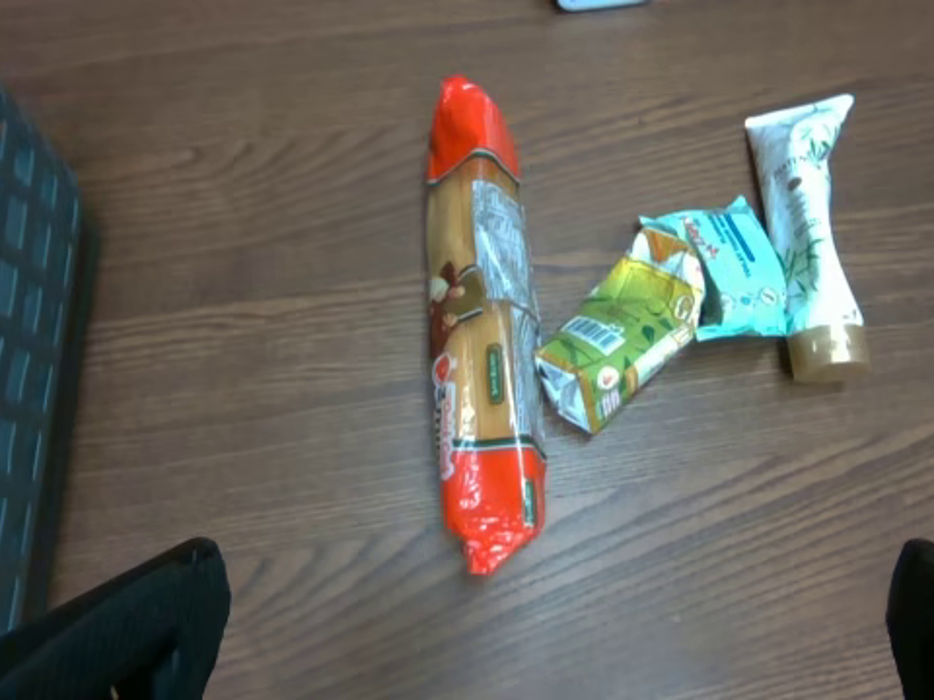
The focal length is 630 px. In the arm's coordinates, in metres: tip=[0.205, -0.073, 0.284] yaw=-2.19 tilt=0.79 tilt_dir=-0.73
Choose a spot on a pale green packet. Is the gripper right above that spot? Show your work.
Pale green packet: pixel (746, 294)
Spot straight below the gripper: (491, 567)
Offset right in the picture ≈ 0.149 m
Offset up in the picture ≈ 0.159 m
Picture right, in the arm's axes = (cos(yaw), sin(yaw)) = (cos(-2.19), sin(-2.19)) = (-0.580, -0.814)
Picture up, in the arm's axes = (-sin(yaw), cos(yaw)) = (0.814, -0.580)
Move = offset right × picture right + offset up × picture up = 0.149 × (-0.580, -0.814) + 0.159 × (0.814, -0.580) = (0.043, -0.214) m
Goal = tip + move = (0.205, -0.073) + (0.043, -0.214) = (0.248, -0.287) m
Length of the move = √(0.043² + (-0.214)²) = 0.218 m
Lined up (within 0.02 m)? 0.218 ≥ 0.02, so no
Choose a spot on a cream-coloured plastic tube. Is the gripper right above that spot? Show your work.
Cream-coloured plastic tube: pixel (792, 135)
Spot straight below the gripper: (491, 567)
Offset right in the picture ≈ 0.196 m
Offset up in the picture ≈ 0.282 m
Picture right, in the arm's axes = (cos(yaw), sin(yaw)) = (cos(-2.19), sin(-2.19)) = (-0.580, -0.814)
Picture up, in the arm's axes = (-sin(yaw), cos(yaw)) = (0.814, -0.580)
Move = offset right × picture right + offset up × picture up = 0.196 × (-0.580, -0.814) + 0.282 × (0.814, -0.580) = (0.116, -0.323) m
Goal = tip + move = (0.205, -0.073) + (0.116, -0.323) = (0.321, -0.396) m
Length of the move = √(0.116² + (-0.323)²) = 0.343 m
Lined up (within 0.02 m)? 0.343 ≥ 0.02, so no
